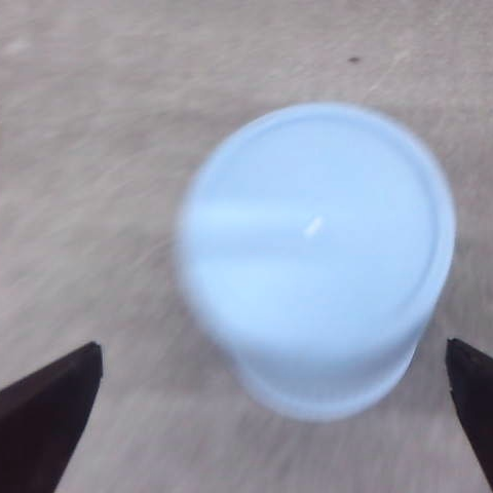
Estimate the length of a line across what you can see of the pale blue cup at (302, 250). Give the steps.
Actual size ≈ 5.7 cm
Opposite edges: (186, 198), (432, 309)
Size in the image = sqrt((432 - 186)^2 + (309 - 198)^2) = 270 px
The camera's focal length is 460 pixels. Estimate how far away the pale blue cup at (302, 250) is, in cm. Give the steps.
Distance = focal length * actual size / size in the image = 460 * 5.7 / 270 = 9.7 cm
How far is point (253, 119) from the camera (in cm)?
23.1
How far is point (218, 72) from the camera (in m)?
0.24
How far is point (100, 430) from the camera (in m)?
0.11
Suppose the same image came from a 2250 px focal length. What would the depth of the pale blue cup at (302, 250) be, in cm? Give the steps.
Distance = focal length * actual size / size in the image = 2250 * 5.7 / 270 = 47.5 cm
